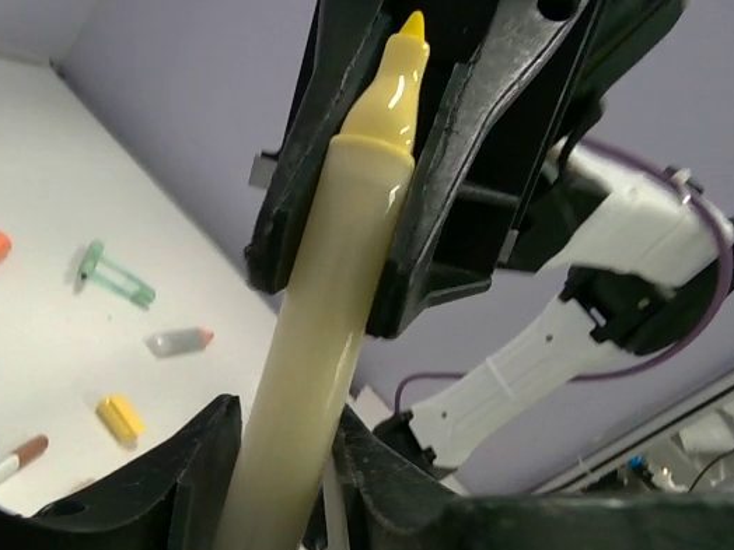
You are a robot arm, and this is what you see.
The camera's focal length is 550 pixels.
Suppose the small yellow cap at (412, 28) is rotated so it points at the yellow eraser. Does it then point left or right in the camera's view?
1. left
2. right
1. left
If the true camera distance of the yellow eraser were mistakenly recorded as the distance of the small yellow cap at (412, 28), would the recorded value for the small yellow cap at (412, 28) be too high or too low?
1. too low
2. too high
2. too high
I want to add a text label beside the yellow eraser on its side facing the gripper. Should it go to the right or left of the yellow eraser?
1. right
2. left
1. right
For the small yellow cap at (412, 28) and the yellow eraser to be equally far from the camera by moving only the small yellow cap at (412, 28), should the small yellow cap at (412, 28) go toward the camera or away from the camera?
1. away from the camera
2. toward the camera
1. away from the camera
